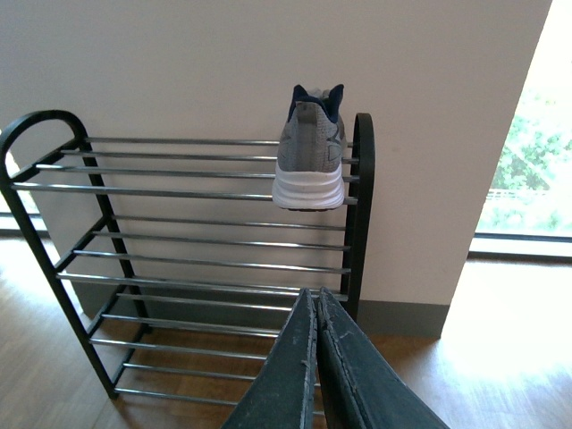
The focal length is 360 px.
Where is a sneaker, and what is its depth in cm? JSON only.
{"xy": [308, 183], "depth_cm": 37.4}
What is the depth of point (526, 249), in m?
1.240
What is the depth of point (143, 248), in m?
0.774
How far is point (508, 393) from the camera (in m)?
0.758
